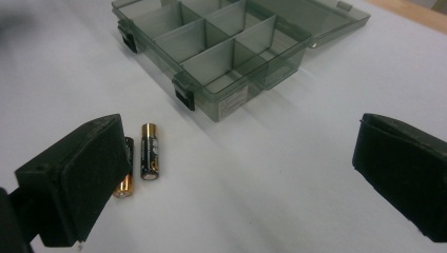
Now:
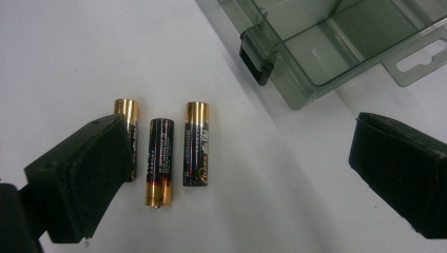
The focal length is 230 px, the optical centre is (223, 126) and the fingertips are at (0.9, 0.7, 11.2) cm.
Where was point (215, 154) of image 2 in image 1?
[164, 156]
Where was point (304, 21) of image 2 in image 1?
[214, 72]
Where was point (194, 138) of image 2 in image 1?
[147, 144]
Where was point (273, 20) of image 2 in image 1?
[190, 70]
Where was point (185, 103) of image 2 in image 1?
[140, 126]
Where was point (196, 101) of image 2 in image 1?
[147, 123]
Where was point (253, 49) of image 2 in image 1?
[179, 86]
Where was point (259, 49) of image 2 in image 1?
[183, 84]
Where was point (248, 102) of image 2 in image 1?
[185, 123]
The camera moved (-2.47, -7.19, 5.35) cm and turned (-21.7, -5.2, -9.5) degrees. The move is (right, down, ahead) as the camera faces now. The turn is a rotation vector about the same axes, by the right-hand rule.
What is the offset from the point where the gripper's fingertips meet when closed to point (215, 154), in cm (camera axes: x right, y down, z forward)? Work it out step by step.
Same point in image 1: (164, 156)
Lens distortion: small
With the camera's turn undone = (164, 156) rotated by (21.7, 5.2, 9.5) degrees = (188, 59)
Parallax in y = 59 - 154 = -95 px
Pixels from centre = 59 - 126 = -67 px
Depth = (focal length * move down - pixels from centre * move ahead) / parallax = (230 * (-7.19) - (-67) * 5.35) / (-95) = (-1653.7 - (-358.45)) / (-95) = -1295.25 / (-95) = 13.6 cm
Right of the camera = (x - centre x) * depth / focal length = (215 - 223) * 13.6 / 230 = -0.5 cm
Down from the camera = (y - centre y) * depth / focal length = (154 - 126) * 13.6 / 230 = 1.7 cm
Offset = (right, down, depth) - fingertips = (-0.5, 1.7, 13.6) - (0.9, 0.7, 11.2) = (-1.4, 1.0, 2.4) cm
Between the fingers? no
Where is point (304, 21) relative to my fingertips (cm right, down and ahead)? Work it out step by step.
Same point in image 1: (214, 72)
Lens distortion: small
With the camera's turn undone = (214, 72) rotated by (21.7, 5.2, 9.5) degrees = (254, -33)
Parallax in y = -33 - 21 = -54 px
Pixels from centre = -33 - 126 = -159 px
Depth = (focal length * move down - pixels from centre * move ahead) / parallax = (230 * (-7.19) - (-159) * 5.35) / (-54) = (-1653.7 - (-850.65)) / (-54) = -803.05 / (-54) = 14.9 cm
Right of the camera = (x - centre x) * depth / focal length = (304 - 223) * 14.9 / 230 = 5.2 cm
Down from the camera = (y - centre y) * depth / focal length = (21 - 126) * 14.9 / 230 = -6.8 cm
Offset = (right, down, depth) - fingertips = (5.2, -6.8, 14.9) - (0.9, 0.7, 11.2) = (4.3, -7.5, 3.7) cm
Between the fingers? no
